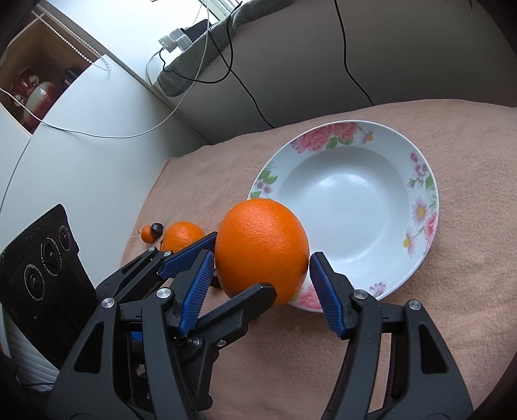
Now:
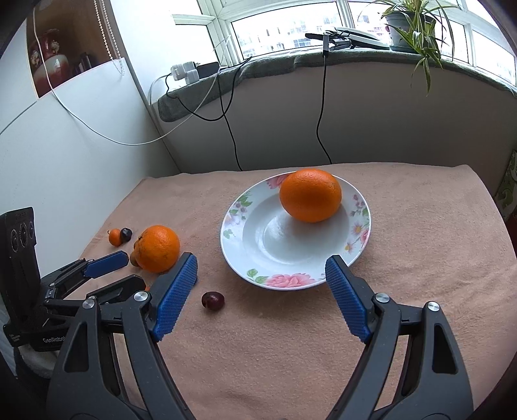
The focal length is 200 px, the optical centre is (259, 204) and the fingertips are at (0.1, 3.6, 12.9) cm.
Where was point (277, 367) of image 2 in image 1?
[313, 387]
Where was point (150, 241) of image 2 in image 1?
[170, 246]
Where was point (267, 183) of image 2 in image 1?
[293, 146]
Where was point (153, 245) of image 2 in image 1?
[173, 249]
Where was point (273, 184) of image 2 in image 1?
[300, 146]
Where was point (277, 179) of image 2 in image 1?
[304, 139]
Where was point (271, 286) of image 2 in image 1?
[304, 306]
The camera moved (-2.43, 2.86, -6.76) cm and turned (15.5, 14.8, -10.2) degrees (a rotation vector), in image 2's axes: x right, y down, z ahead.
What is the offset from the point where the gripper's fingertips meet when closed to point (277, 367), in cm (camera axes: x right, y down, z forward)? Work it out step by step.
Same point in image 1: (313, 387)
Lens distortion: too large to triangulate
Estimated depth ≈ 13.2 cm
Right of the camera ≈ 1.6 cm
Down from the camera ≈ 14.5 cm
From the fingertips = (right, down, depth) - fingertips = (1.6, 14.5, 13.2) - (0.1, 3.6, 12.9) = (1.5, 10.9, 0.3) cm
Between the fingers? no
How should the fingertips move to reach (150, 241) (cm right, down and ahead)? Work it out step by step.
Same point in image 1: (170, 246)
Lens distortion: noticeable, but triangulation still works here
With the camera's turn undone = (170, 246) rotated by (-15.5, -14.8, 10.2) degrees = (70, 294)
Disparity in x = 70 - 150 = -80 px
Pixels from centre = 70 - 259 = -189 px
Depth = (focal length · move right - pixels from centre · move ahead) / disparity = (200 · (-2.43) - (-189) · (-6.76)) / (-80) = (-486 - 1277.64) / (-80) = -1763.64 / (-80) = 22.0 cm
Right of the camera ≈ -13.7 cm
Down from the camera ≈ 4.8 cm
From the fingertips = (right, down, depth) - fingertips = (-13.7, 4.8, 22.0) - (0.1, 3.6, 12.9) = (-13.8, 1.2, 9.1) cm
Between the fingers? no
